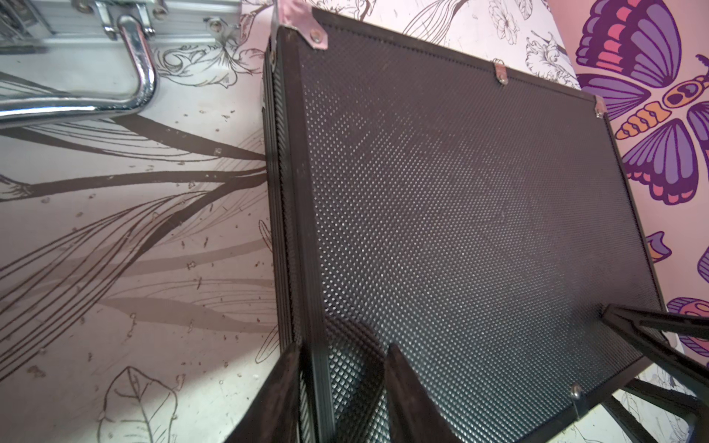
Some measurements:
What's the depth of the spot at pixel (364,390) in this frame in inches?
3.5 inches

Between the spot at pixel (458,363) and the spot at pixel (153,417), how far is it in inches?
5.4 inches

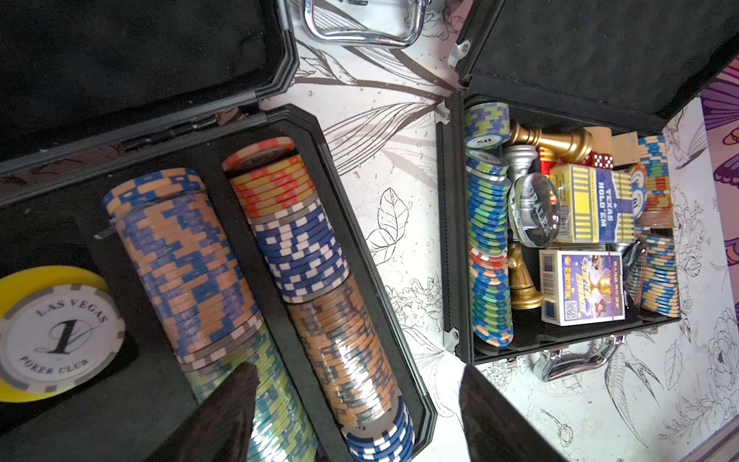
What's the depth of the spot at pixel (161,286) in this frame in inches?
4.6 inches

Between the spot at pixel (514,87) and the spot at pixel (290,284), how far is it in inches?
9.3 inches

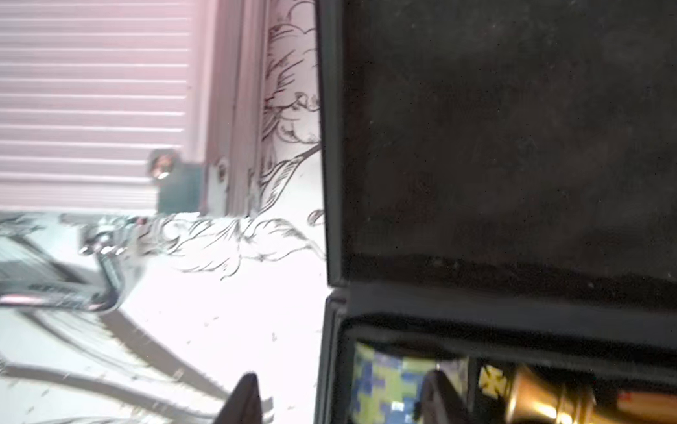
What's the depth of the spot at pixel (205,67) in this frame in inches?
5.3 inches

Between the spot at pixel (301,11) and the spot at pixel (231,184), how far is it in inches?
3.6 inches

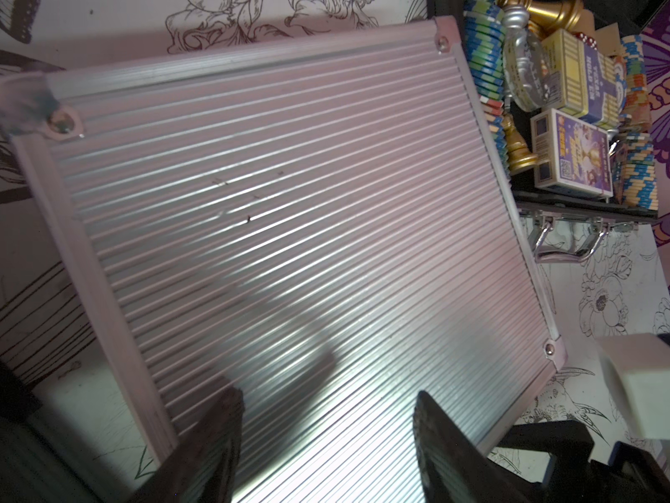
What's the depth of the spot at pixel (171,290) in this frame in inches?
3.7 inches

Between the spot at pixel (464,308) and the spot at pixel (171,290), how far is it in inches?
5.3 inches

